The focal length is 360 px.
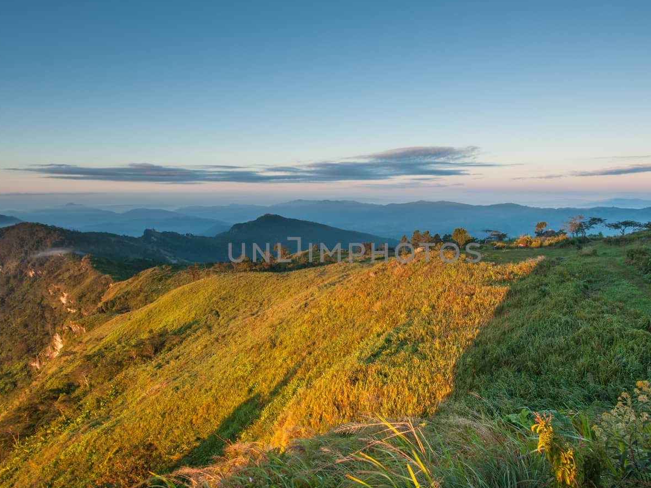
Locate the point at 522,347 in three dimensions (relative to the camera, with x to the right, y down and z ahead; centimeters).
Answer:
(397, 211, 684)

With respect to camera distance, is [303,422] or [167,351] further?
[167,351]

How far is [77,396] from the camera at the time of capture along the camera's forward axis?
19508 mm

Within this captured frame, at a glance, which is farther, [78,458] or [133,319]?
[133,319]

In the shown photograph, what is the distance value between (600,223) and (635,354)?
45527 millimetres

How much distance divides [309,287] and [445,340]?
16624 millimetres

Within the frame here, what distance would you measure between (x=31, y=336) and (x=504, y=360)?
8114 cm

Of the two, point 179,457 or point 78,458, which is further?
point 78,458

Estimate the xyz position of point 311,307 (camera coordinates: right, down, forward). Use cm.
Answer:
(-61, 311, 1726)

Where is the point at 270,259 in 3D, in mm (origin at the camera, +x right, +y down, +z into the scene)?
(-7352, 2325, 50092)

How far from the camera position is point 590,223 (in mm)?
38867

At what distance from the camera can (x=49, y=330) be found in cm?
6624

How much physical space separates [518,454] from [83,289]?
82058 millimetres

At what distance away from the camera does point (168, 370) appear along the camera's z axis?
58.3ft

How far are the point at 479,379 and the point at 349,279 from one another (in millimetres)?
14981

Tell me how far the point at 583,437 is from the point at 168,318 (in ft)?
98.1

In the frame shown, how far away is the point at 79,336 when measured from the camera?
41.4 metres

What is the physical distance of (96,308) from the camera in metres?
52.1

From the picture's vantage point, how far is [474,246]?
23971 millimetres

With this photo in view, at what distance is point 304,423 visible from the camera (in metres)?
6.95

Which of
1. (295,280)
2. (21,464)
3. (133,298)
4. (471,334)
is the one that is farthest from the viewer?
(133,298)

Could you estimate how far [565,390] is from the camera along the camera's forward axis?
4904 millimetres

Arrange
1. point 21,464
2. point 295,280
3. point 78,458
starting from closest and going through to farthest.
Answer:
point 78,458 → point 21,464 → point 295,280
